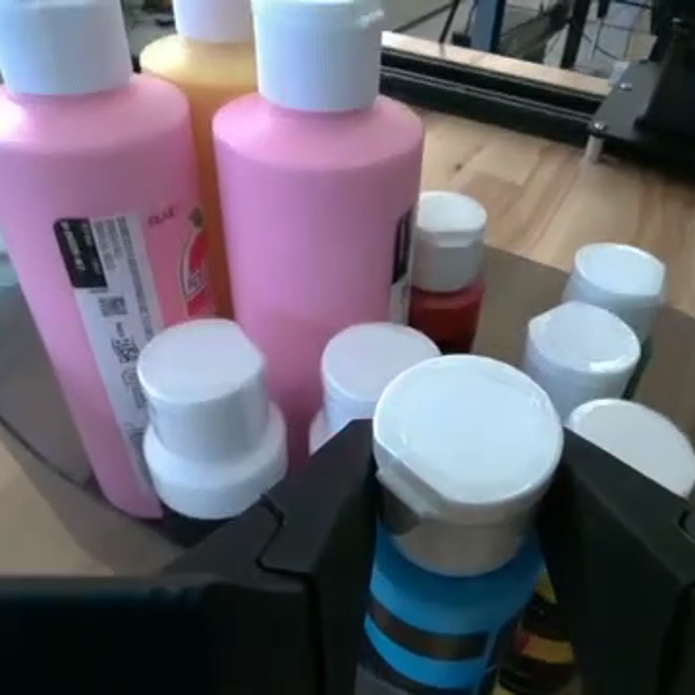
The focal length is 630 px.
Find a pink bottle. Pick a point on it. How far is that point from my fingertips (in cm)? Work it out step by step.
Where the fingertips would meet: at (454, 462), depth ≈ 11.0 cm
Pink bottle: at (76, 134), depth ≈ 12.8 cm
Ahead = object depth - fingertip depth = 12.8 - 11.0 = 1.8 cm
Right of the fingertips ≈ -7.6 cm
Down from the fingertips ≈ -6.4 cm
Total distance = √(ahead² + right² + down²) = √(1.8² + (-7.6)² + (-6.4)²) = 10.1 cm
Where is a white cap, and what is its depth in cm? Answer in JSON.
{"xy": [58, 41], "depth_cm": 12.3}
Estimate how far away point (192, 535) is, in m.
0.154
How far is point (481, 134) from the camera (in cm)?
49.4
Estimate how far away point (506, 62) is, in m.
0.629
